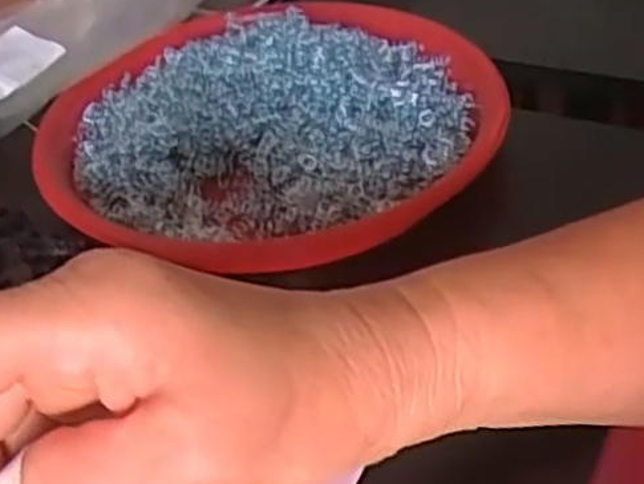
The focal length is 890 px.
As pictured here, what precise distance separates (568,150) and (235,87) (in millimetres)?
176

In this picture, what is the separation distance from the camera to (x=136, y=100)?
0.473 metres

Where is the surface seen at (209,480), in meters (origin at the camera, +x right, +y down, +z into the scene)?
(-0.025, 0.053, 0.199)

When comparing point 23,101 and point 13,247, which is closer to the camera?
point 13,247

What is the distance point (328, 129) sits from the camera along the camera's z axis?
0.433 meters

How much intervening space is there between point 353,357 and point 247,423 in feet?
0.114

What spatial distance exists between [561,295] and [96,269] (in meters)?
0.131

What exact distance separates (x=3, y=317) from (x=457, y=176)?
0.815 ft

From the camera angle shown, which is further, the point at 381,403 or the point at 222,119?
the point at 222,119

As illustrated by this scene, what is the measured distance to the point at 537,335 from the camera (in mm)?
249

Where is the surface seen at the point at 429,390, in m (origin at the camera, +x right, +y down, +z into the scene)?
(0.028, 0.039, 0.232)

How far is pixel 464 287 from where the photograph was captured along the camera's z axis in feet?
0.814

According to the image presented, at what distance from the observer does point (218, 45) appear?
1.556 feet

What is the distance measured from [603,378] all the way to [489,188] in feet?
0.681

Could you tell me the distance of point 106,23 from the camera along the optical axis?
1.796ft

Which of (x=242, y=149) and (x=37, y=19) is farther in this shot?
(x=37, y=19)

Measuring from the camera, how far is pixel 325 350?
0.707 feet

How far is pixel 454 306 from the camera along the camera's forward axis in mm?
242

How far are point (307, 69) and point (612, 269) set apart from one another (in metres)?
0.222

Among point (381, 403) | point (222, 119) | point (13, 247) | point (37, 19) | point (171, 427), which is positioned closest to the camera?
point (171, 427)

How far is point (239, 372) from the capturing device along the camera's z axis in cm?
19.9

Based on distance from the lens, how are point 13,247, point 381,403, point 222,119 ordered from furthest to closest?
1. point 222,119
2. point 13,247
3. point 381,403

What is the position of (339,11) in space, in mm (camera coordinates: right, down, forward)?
(10, -137, 530)
